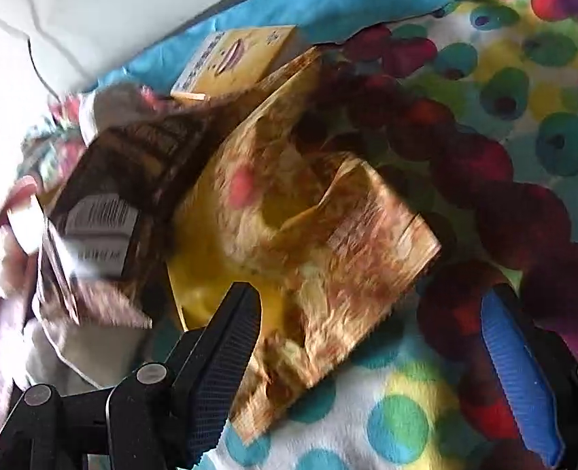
**Question:** distance from camera to pixel (285, 18)?
(A) 26.0 centimeters
(B) 5.4 centimeters
(C) 11.9 centimeters
**Answer:** A

**Question:** distance from camera to pixel (400, 209)?
(A) 5.9 centimeters
(B) 10.7 centimeters
(C) 19.4 centimeters
**Answer:** B

**Question:** distance from camera to pixel (148, 384)?
(A) 7.8 centimeters
(B) 18.6 centimeters
(C) 5.1 centimeters
(D) 12.1 centimeters
**Answer:** A

